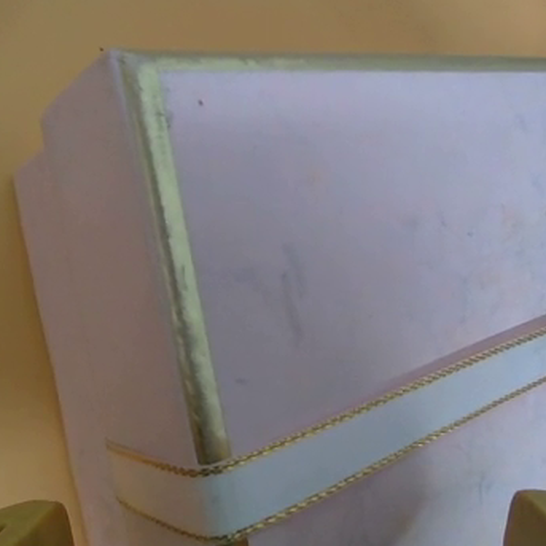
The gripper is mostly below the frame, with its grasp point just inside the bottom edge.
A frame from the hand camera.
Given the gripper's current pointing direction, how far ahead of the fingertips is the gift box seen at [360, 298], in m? 0.012 m from the fingertips.
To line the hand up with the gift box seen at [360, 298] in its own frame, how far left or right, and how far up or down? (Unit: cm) The gripper should go 1.1 cm right and 3.2 cm up.
